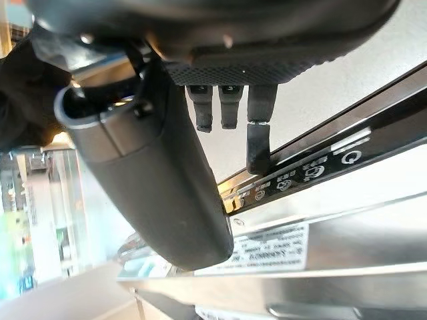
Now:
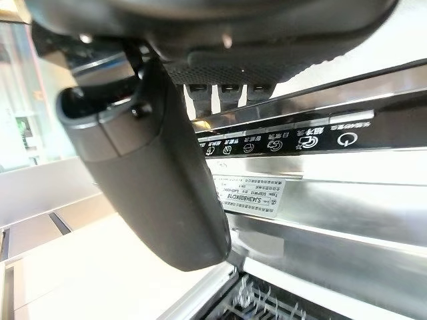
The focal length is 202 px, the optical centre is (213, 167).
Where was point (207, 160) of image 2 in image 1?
hidden
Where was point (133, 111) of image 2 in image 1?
on the gripper
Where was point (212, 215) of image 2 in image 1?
on the gripper
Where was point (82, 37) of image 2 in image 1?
on the gripper
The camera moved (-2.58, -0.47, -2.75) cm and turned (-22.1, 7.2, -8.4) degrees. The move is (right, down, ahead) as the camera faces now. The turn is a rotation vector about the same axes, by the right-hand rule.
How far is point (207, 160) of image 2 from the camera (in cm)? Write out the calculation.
In image 1: hidden, so can't triangulate
Estimated depth ~ 16.2 cm
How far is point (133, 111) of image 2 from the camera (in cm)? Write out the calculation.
In image 1: it moves with the camera, so can't triangulate
Estimated depth ~ 5.5 cm
